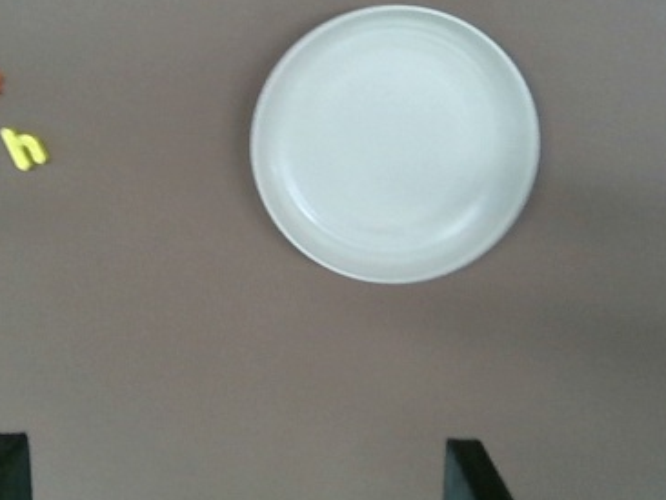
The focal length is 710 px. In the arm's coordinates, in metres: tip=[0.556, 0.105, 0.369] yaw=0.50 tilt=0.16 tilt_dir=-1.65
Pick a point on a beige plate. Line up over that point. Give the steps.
Beige plate: at (397, 142)
Going straight down, the gripper lands at: (314, 155)
Error right in the image: about 0.061 m
Error up in the image: about 0.009 m
Image right, in the arm's axes = (cos(yaw), sin(yaw)) = (cos(0.50), sin(0.50)) = (0.878, 0.479)
Image up, in the arm's axes = (-sin(yaw), cos(yaw)) = (-0.479, 0.878)
Move = error right * image right + error up * image up = 0.061 * (0.878, 0.479) + 0.009 * (-0.479, 0.878) = (0.049, 0.037) m
New position = tip + move = (0.556, 0.105) + (0.049, 0.037) = (0.605, 0.142) m
Length of the move = sqrt(0.049^2 + 0.037^2) = 0.061 m
Lined up before moving (within 0.02 m)? 0.061 >= 0.02, so no
